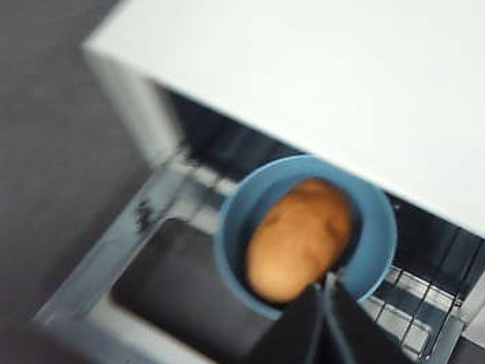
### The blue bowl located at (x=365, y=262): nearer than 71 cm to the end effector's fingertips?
yes

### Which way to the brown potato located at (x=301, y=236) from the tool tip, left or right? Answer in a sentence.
Aligning the TCP with the brown potato located at (x=301, y=236) requires a shift to the left.

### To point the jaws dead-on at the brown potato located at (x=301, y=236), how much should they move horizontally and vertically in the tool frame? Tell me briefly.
Move the gripper 18 mm left and 112 mm down.

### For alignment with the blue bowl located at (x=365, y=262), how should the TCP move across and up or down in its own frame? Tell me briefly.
You'd move 27 mm right and 144 mm down.

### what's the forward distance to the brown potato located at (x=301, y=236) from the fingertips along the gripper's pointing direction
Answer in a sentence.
In the pointing direction, the distance still to close between the jaws and the brown potato located at (x=301, y=236) is 253 mm.

